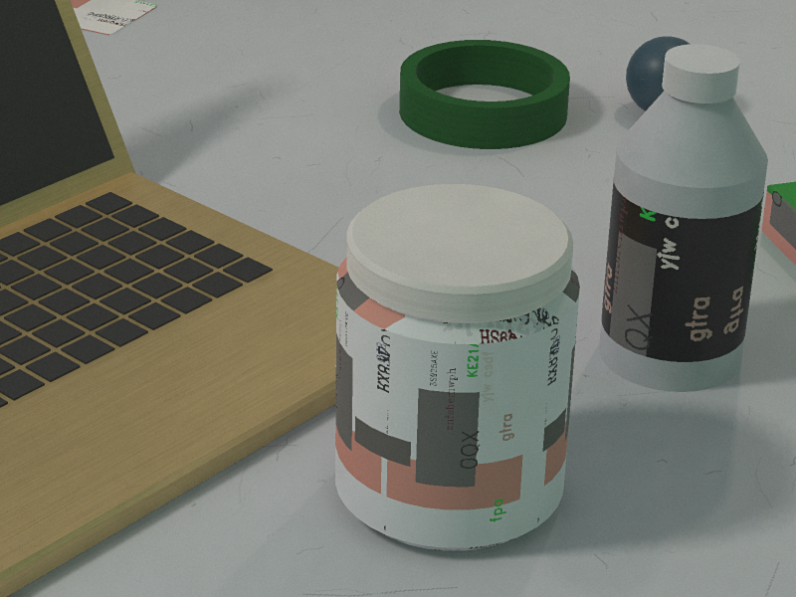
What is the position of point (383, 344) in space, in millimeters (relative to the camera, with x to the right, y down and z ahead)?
(-5, 16, 680)

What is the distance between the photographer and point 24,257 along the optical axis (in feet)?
2.896

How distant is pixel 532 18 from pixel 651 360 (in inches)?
16.45

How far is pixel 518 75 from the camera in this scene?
1.084m

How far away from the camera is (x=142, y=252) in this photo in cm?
89.1

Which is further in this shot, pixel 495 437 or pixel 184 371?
pixel 184 371

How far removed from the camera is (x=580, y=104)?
1073 mm

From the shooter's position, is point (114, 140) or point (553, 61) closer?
point (114, 140)

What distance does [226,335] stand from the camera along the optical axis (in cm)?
82.9

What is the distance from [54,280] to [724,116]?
0.307m

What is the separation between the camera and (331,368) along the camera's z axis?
808 mm

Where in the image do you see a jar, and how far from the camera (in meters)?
(454, 365), 0.673 meters

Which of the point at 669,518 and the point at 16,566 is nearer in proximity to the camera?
the point at 16,566

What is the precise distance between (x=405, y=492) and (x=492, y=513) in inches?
1.30

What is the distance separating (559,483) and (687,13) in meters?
0.538

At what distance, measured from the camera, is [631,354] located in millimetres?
820

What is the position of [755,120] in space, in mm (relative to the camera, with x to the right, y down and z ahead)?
(197, -98, 1060)

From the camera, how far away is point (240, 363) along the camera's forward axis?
81.0 cm
